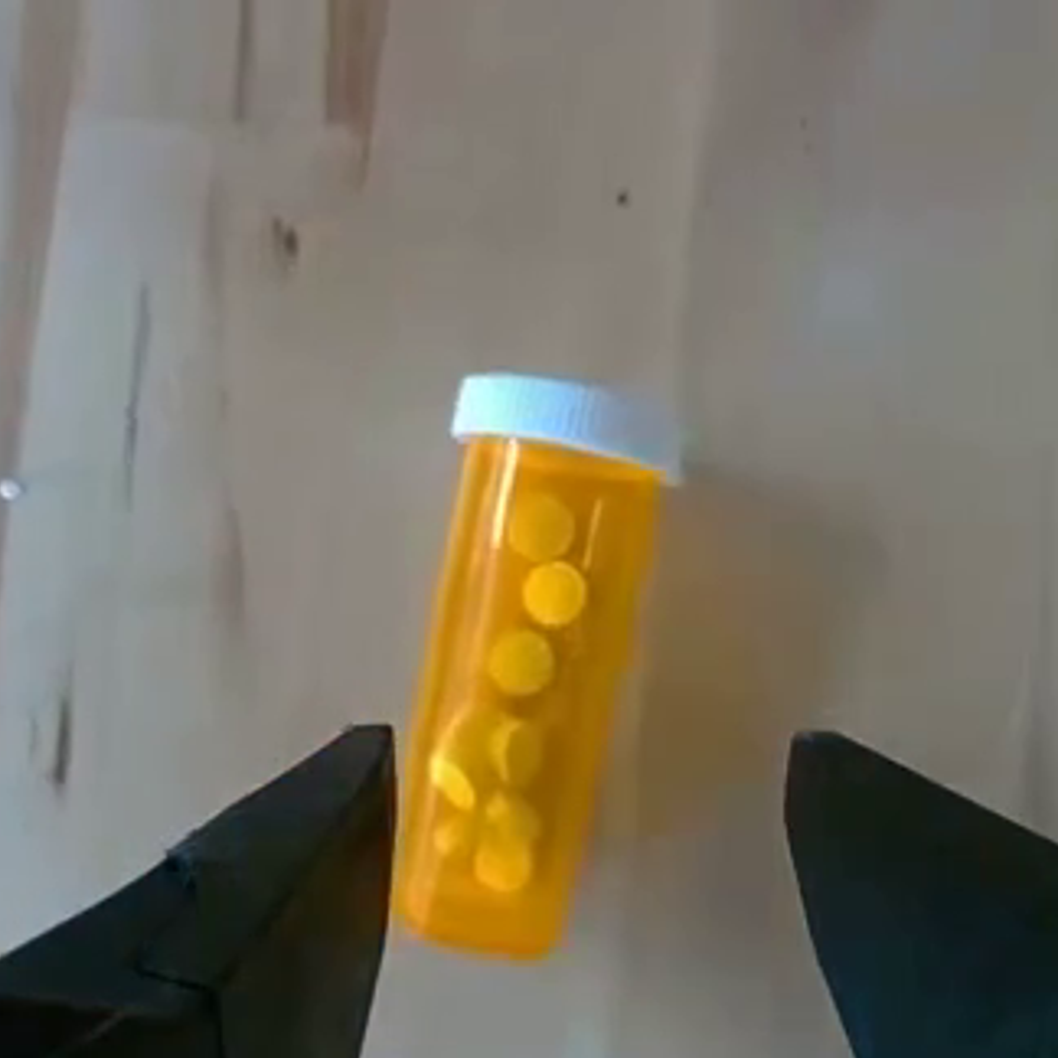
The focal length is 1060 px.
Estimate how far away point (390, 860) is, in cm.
9.8
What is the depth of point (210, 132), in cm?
13.9
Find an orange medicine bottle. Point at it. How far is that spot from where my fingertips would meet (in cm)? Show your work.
Where the fingertips would meet: pixel (614, 781), depth ≈ 11.0 cm
Orange medicine bottle: pixel (569, 445), depth ≈ 11.6 cm
Forward = object depth - fingertip depth = 11.6 - 11.0 = 0.6 cm
Right of the fingertips ≈ -0.4 cm
Down from the fingertips ≈ -3.6 cm
Distance = √(forward² + right² + down²) = √(0.6² + (-0.4)² + (-3.6)²) = 3.7 cm
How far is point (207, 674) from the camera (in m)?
0.134
